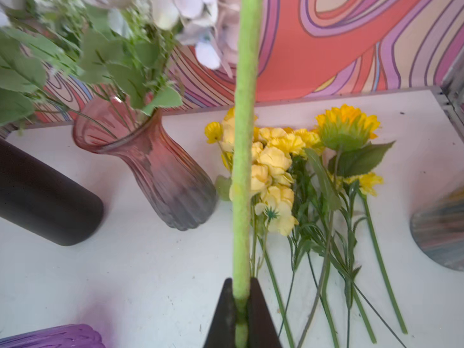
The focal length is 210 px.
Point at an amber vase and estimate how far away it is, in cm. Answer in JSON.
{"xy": [133, 145], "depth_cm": 22.2}
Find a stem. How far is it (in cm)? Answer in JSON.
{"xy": [369, 218], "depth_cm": 32.3}
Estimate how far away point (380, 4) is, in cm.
37.1
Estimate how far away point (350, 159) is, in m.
0.31
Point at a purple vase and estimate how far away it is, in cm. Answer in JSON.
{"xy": [67, 341], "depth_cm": 26.8}
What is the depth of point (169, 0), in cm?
14.7
